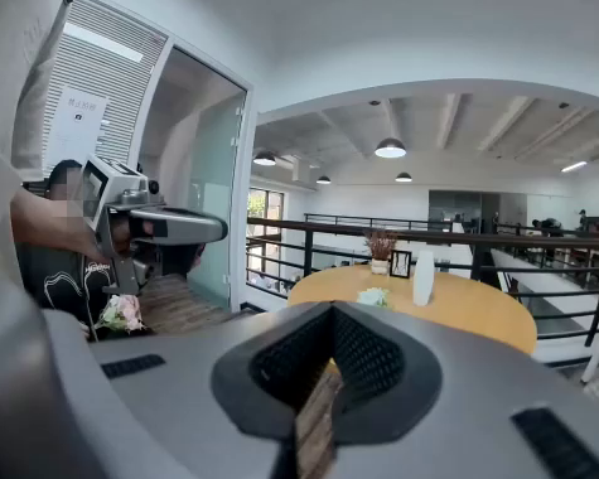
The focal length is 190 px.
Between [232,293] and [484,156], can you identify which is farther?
[484,156]

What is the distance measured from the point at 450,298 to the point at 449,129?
482.0 cm

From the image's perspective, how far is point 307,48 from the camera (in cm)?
129.0

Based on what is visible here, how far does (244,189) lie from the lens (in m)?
1.677

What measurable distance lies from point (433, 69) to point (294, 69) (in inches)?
48.56

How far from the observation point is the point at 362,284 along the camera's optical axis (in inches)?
31.52

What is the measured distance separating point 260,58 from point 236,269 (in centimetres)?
206.2

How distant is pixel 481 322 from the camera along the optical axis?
0.403 meters

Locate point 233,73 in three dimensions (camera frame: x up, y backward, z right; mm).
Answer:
(1383, -1260, -631)

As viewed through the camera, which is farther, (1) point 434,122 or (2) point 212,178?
(1) point 434,122

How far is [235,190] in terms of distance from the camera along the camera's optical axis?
160.1cm

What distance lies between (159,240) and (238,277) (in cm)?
165.6

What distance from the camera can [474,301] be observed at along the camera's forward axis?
1.735 feet

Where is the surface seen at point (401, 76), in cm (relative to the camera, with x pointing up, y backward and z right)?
(111.6, -88.7, 67.0)

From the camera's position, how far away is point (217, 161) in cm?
167.2

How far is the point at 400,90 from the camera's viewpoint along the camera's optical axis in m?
0.976

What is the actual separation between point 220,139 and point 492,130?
18.464 ft

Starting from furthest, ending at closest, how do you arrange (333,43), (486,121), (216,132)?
(486,121) > (216,132) > (333,43)

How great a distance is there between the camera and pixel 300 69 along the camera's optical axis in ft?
4.384

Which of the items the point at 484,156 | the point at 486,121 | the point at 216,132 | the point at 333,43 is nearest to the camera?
the point at 333,43

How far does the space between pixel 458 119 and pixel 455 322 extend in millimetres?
4802

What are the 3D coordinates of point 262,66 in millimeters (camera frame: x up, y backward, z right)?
(1705, -1456, -446)

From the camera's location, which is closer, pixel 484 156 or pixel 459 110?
pixel 459 110
